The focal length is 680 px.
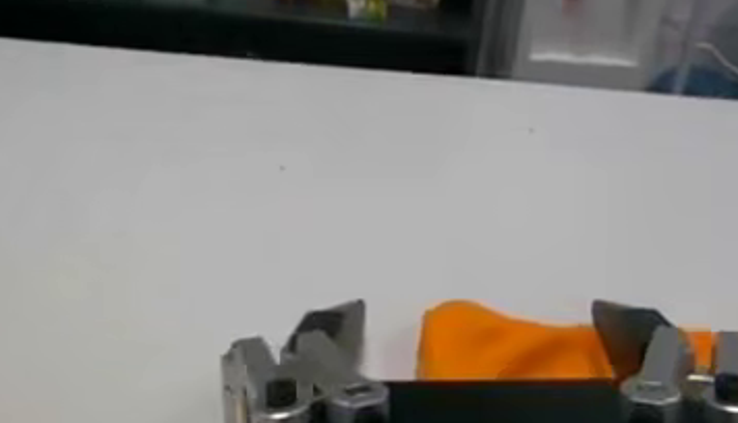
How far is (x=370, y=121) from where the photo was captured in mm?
363

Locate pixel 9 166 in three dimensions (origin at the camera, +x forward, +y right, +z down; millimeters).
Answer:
(309, -152, -20)

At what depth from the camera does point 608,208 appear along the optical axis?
30.6 centimetres

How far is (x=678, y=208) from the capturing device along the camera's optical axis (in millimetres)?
309

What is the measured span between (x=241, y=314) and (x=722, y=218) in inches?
8.62

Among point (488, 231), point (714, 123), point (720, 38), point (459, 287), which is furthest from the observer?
point (720, 38)

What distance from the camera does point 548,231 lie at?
289 mm

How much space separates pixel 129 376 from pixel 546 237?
6.52 inches

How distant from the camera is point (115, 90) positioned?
1.228ft

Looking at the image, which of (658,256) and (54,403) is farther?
(658,256)

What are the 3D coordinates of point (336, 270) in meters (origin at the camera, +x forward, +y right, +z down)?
(0.262, -0.011, 0.022)

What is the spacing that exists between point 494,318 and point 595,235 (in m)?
0.083

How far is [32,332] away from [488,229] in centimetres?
16.9

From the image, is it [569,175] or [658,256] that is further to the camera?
[569,175]

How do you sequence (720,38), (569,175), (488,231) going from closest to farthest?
1. (488,231)
2. (569,175)
3. (720,38)

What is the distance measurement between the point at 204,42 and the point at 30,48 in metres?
1.308

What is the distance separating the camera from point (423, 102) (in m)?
0.386

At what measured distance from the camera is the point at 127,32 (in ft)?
5.485

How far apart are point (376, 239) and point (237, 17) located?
1271 mm

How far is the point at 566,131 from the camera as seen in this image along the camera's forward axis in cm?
36.8

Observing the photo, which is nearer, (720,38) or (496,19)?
(496,19)

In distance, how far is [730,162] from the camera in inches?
13.74

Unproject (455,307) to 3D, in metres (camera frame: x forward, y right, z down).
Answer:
(0.237, 0.030, 0.033)
